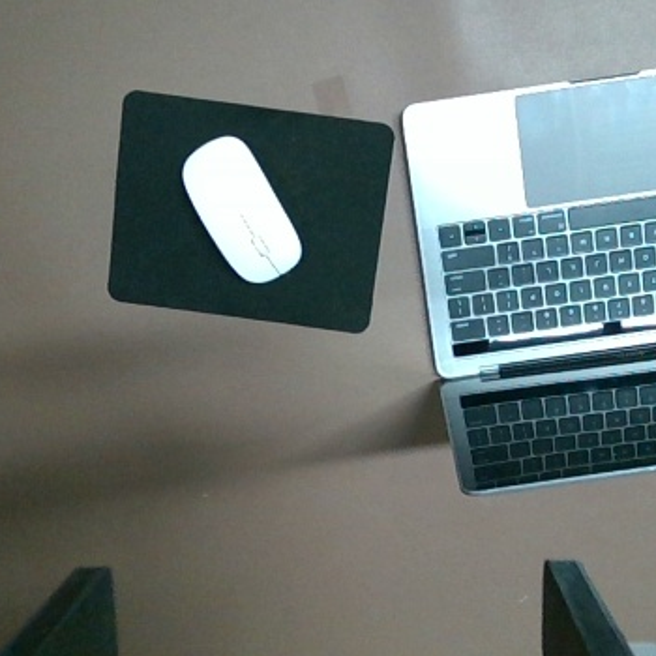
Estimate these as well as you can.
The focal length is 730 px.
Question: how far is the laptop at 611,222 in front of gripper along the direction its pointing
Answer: About 39.2 cm, forward only.

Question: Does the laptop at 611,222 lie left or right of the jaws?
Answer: Right, as far as I can tell.

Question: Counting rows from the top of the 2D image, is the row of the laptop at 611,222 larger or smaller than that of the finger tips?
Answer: The row number is smaller for the laptop at 611,222.

